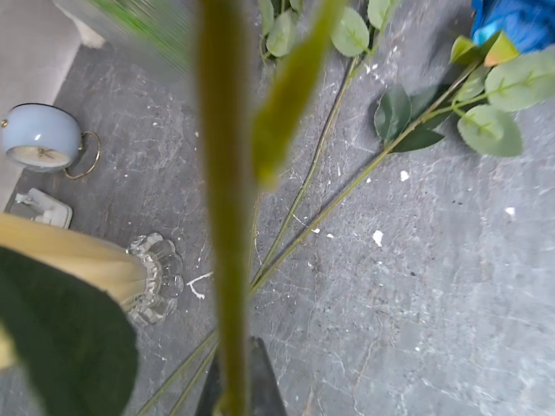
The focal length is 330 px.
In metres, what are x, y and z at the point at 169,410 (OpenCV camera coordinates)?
(-0.111, 0.189, 0.341)

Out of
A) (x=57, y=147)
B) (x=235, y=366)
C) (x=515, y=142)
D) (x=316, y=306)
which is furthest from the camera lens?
(x=57, y=147)

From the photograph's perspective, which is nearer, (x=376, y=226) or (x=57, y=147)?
(x=376, y=226)

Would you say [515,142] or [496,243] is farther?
[496,243]

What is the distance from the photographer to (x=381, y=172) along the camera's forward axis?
290mm

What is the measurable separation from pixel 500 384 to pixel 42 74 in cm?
64.8

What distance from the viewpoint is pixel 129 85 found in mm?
420

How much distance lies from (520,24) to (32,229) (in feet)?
1.18

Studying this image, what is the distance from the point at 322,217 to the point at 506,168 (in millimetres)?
138

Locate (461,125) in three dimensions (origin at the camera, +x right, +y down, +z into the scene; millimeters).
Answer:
(132, -58, 253)

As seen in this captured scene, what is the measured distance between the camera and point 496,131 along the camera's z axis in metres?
0.24

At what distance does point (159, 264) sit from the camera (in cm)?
36.0

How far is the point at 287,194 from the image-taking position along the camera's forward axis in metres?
0.32

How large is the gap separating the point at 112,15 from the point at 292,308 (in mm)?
272

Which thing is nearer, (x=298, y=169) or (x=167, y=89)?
(x=298, y=169)

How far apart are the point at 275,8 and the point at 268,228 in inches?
8.14

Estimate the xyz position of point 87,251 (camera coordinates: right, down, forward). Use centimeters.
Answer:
(-15.7, 3.3, 25.9)

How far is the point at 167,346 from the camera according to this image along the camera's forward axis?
13.80 inches

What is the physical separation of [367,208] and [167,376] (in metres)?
0.26

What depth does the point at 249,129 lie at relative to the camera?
10.2 centimetres

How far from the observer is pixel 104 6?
0.729ft

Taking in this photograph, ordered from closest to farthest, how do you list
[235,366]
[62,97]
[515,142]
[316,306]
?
[235,366]
[515,142]
[316,306]
[62,97]

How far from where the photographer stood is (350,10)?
29.8 cm
